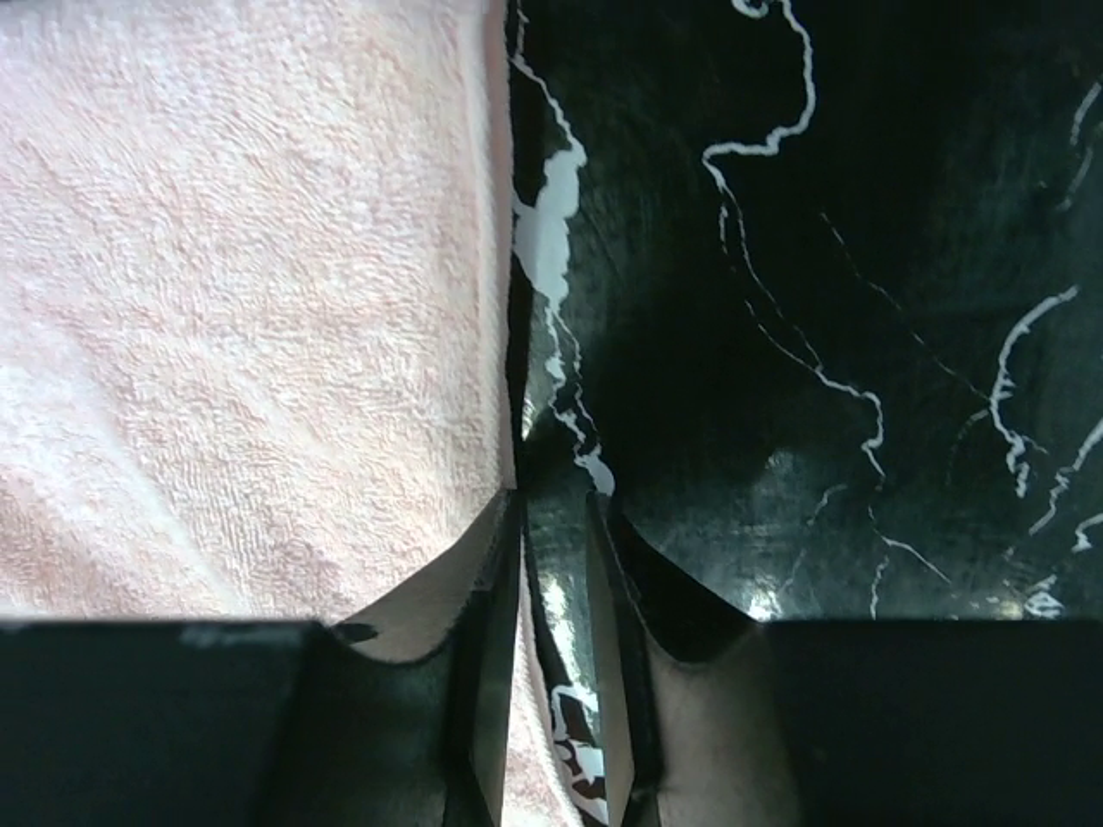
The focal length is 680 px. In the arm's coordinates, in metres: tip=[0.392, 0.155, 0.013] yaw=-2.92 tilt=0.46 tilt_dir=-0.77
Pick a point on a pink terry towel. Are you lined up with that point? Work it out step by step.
Pink terry towel: pixel (254, 190)
Going straight down, the gripper lands at: (555, 497)
Error right in the image: about -0.060 m
Error up in the image: about 0.065 m
Image right, in the arm's axes = (cos(yaw), sin(yaw)) = (cos(-2.92), sin(-2.92)) = (-0.976, -0.220)
Image up, in the arm's axes = (-sin(yaw), cos(yaw)) = (0.220, -0.976)
Move = error right * image right + error up * image up = -0.060 * (-0.976, -0.220) + 0.065 * (0.220, -0.976) = (0.073, -0.050) m
Target = tip + move = (0.392, 0.155) + (0.073, -0.050) = (0.465, 0.105) m
Length of the move = sqrt(0.073^2 + (-0.050)^2) = 0.088 m
Lined up (within 0.02 m)? 0.088 >= 0.02, so no
